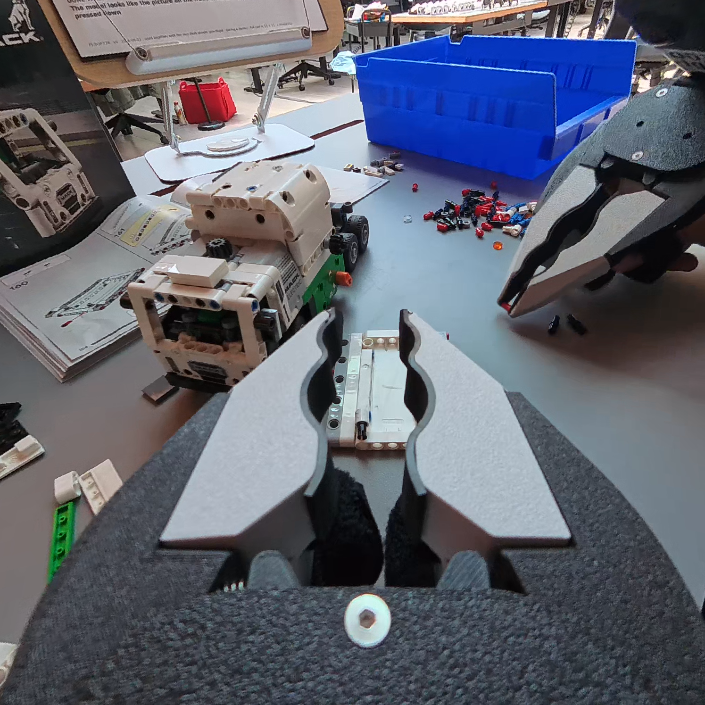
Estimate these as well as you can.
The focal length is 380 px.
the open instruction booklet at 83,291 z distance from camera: 332 mm
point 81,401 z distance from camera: 249 mm
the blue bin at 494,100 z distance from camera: 401 mm
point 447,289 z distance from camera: 295 mm
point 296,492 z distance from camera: 71 mm
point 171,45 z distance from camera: 410 mm
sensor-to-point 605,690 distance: 42 mm
